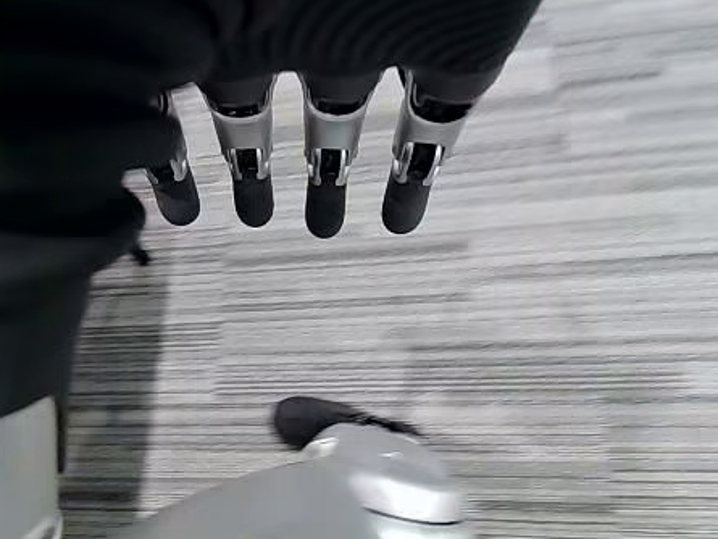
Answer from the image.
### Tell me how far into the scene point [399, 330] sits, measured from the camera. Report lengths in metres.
0.641

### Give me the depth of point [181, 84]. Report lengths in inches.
2.9

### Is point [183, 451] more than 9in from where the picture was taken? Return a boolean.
True

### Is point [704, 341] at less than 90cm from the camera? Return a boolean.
True

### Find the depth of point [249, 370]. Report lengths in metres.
0.630

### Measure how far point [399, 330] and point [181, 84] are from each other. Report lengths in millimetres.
581

